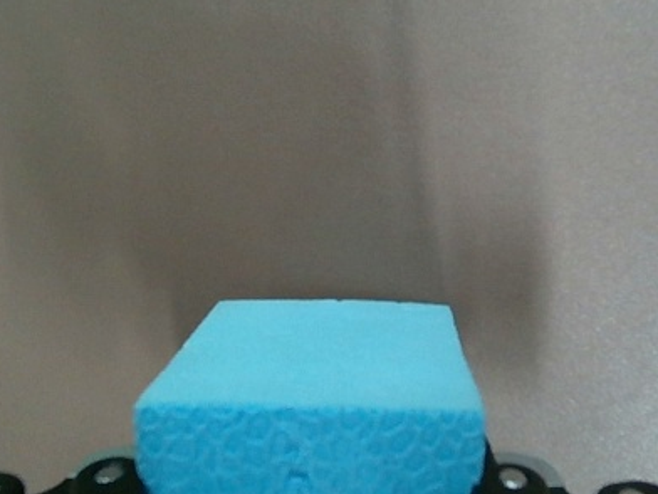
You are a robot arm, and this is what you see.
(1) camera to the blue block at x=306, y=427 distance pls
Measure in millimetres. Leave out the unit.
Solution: 108
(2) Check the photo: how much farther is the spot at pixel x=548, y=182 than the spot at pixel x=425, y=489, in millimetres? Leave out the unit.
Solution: 46
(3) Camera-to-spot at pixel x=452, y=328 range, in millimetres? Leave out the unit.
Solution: 147
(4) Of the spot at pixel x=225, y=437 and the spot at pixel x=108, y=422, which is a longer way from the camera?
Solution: spot at pixel x=108, y=422
